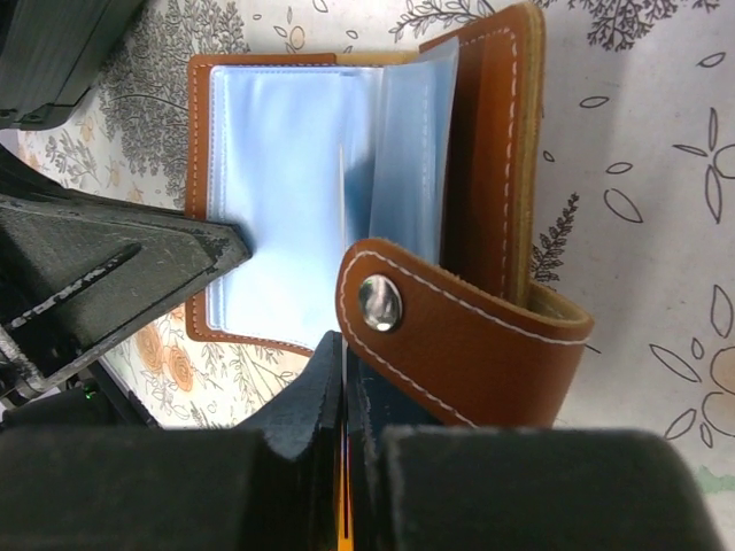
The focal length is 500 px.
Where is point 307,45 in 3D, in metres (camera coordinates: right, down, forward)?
(-0.020, -0.077, 0.165)

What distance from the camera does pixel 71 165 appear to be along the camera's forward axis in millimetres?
341

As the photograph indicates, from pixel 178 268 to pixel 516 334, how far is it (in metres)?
0.128

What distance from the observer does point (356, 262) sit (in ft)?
0.330

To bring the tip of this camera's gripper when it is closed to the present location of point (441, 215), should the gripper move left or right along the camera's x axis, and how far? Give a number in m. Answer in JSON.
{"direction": "right", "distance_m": 0.024}

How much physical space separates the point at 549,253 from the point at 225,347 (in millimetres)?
168

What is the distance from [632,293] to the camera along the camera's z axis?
0.367 ft

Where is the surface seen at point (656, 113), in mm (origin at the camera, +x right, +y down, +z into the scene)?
(59, -33, 103)

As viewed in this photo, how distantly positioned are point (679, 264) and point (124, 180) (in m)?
0.280

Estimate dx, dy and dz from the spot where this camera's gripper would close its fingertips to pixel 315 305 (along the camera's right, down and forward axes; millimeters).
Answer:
(-11, -10, 19)

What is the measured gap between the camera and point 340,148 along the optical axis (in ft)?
0.489

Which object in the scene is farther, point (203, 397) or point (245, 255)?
point (203, 397)

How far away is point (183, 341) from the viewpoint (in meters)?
0.271

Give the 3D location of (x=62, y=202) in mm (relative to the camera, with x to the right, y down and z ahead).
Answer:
(-103, -25, 163)

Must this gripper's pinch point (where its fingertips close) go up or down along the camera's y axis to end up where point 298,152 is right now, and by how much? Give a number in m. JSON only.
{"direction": "up", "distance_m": 0.059}

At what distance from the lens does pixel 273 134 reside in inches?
6.27

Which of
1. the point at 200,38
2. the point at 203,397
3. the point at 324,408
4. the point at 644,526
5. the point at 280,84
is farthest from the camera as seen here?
the point at 203,397

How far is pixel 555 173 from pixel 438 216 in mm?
29

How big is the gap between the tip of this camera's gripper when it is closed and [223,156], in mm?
78

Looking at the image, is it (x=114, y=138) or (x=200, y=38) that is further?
(x=114, y=138)

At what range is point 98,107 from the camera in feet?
0.955

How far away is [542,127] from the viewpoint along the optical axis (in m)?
0.118

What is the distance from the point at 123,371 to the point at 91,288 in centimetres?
20.3

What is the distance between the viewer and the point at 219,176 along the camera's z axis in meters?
0.172

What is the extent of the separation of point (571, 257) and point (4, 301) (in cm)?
17.4

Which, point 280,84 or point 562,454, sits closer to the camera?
point 562,454

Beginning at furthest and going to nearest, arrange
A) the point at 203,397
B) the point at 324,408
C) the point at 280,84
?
the point at 203,397, the point at 280,84, the point at 324,408
